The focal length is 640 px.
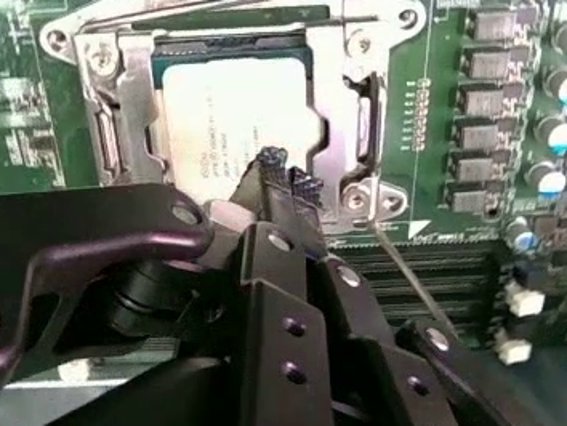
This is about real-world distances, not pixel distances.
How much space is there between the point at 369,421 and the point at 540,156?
0.132 metres

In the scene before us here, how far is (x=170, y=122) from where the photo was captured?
175mm

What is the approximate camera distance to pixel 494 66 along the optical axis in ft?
0.575

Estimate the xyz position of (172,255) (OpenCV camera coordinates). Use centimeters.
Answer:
(-1.9, 0.7, 10.5)

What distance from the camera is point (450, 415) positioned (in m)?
0.092

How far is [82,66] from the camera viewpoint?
0.169m

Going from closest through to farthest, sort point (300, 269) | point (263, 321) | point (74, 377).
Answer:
1. point (263, 321)
2. point (300, 269)
3. point (74, 377)

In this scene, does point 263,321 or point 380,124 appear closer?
point 263,321

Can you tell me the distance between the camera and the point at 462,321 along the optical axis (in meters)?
0.223

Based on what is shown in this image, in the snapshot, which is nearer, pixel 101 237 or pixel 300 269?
pixel 101 237

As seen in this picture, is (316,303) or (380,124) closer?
(316,303)

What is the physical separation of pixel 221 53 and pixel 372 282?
90 millimetres

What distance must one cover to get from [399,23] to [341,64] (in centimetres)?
2.0

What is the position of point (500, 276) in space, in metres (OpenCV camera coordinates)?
(0.067, 0.020, 0.203)

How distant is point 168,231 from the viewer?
104mm

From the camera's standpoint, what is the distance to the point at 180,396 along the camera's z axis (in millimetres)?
79

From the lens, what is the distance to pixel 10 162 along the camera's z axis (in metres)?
0.186

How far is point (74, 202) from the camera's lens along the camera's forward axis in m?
0.097

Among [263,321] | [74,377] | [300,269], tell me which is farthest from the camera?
[74,377]

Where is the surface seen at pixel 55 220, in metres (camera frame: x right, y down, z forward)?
(-0.033, 0.001, 0.090)

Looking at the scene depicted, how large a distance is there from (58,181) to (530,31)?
0.141 metres

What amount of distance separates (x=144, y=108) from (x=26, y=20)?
0.039 m

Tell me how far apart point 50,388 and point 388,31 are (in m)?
0.164
